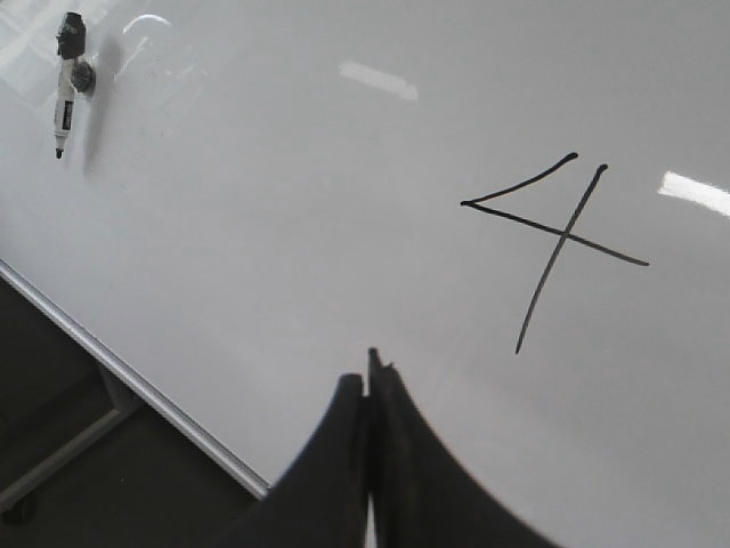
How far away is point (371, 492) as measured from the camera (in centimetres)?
9.6

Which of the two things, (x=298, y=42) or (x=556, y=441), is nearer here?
(x=556, y=441)

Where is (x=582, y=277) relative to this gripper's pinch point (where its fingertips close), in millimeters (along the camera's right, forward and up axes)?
(130, 224, 22)

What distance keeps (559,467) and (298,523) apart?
33.0 cm

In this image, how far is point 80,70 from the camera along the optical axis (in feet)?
1.76

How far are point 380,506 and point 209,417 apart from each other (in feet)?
1.45

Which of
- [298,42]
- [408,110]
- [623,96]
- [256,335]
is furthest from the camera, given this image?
[256,335]

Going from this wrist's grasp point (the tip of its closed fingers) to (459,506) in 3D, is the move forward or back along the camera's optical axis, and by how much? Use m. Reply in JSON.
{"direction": "back", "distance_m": 0.048}

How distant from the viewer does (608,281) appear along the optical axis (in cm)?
33.3

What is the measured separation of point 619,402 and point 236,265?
30.4cm

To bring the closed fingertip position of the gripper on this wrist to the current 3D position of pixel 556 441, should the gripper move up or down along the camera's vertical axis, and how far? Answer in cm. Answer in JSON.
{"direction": "down", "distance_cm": 8.0}

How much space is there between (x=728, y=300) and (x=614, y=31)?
0.16 metres

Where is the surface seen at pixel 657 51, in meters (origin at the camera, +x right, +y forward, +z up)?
(0.164, 0.315, 0.116)

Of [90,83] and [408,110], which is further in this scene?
[90,83]

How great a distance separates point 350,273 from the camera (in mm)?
420

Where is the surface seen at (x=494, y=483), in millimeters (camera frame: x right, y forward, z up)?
(88, 373, -147)

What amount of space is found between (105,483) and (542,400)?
3.659 feet

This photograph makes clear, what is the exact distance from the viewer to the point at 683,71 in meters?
0.31

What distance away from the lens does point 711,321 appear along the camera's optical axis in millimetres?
309

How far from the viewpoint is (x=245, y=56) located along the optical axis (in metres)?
0.46

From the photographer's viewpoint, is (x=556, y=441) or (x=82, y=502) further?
(x=82, y=502)

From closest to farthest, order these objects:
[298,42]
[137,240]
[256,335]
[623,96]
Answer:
[623,96]
[298,42]
[256,335]
[137,240]

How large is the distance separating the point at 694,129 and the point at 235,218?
13.08 inches

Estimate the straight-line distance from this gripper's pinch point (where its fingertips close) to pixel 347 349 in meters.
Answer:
0.31

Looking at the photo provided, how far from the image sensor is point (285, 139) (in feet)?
1.46

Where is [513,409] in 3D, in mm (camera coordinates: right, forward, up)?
(98, 364, -96)

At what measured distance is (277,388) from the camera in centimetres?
45.9
